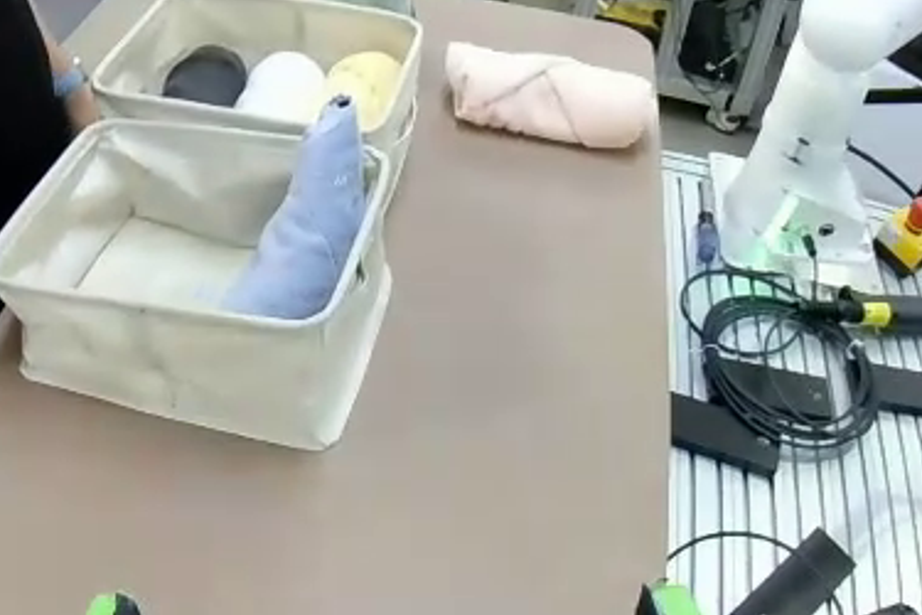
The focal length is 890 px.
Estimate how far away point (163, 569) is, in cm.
61.6
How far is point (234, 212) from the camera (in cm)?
78.5
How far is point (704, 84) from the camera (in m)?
2.577
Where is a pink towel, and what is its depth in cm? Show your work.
Pixel: (549, 94)
Edge pixels: (446, 79), (654, 116)
Apparent size = sqrt((654 - 446)^2 + (116 - 79)^2) = 211 px
Actual size ≈ 23.8 cm
Distance = focal length * actual size / apparent size = 890 * 23.8 / 211 = 100.4 cm
